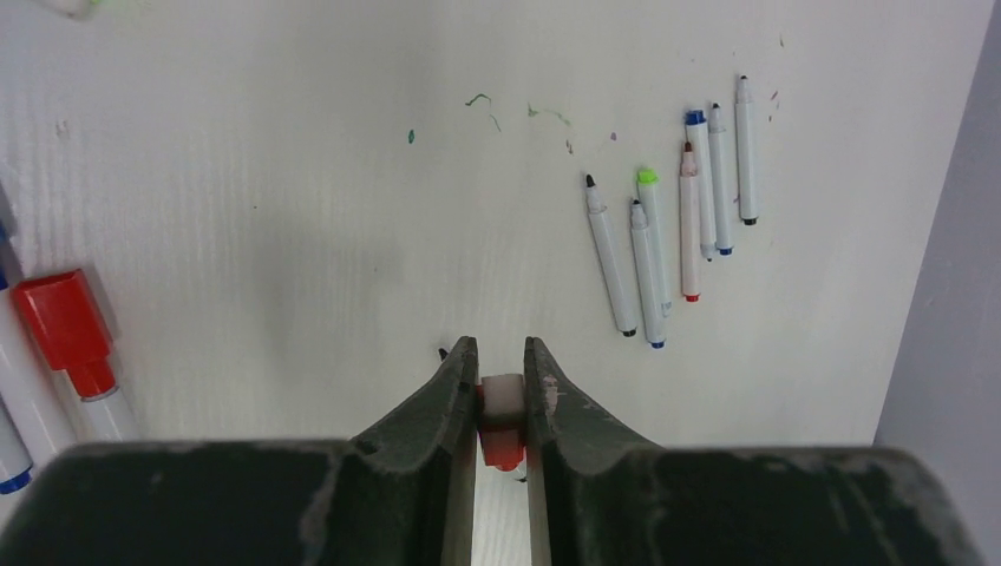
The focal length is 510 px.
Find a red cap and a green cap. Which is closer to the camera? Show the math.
Red cap: pixel (53, 300), depth ≈ 13.0 cm
Green cap: pixel (648, 176), depth ≈ 24.3 cm
Comparison: 13.0 < 24.3
Closer to the camera: red cap
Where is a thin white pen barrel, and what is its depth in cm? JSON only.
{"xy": [109, 412], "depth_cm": 14.7}
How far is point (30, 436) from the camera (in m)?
0.14
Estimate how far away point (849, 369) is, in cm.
44.9
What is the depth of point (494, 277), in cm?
21.6
